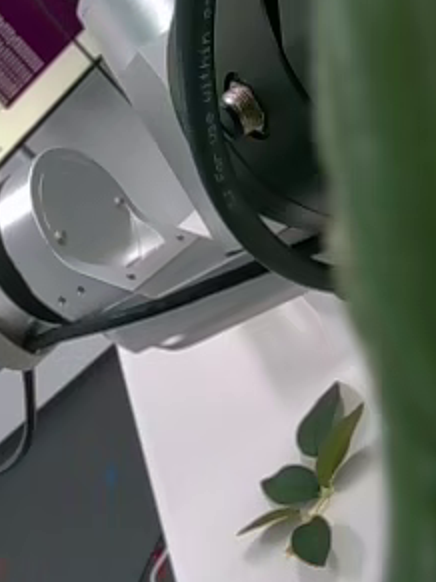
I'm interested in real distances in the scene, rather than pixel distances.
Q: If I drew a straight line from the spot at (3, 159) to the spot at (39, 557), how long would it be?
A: The real-world distance between the spot at (3, 159) and the spot at (39, 557) is approximately 43.1 inches.
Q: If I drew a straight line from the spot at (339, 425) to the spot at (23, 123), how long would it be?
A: The real-world distance between the spot at (339, 425) and the spot at (23, 123) is approximately 64.0 inches.
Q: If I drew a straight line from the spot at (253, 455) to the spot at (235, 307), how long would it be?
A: The real-world distance between the spot at (253, 455) and the spot at (235, 307) is approximately 14.1 inches.
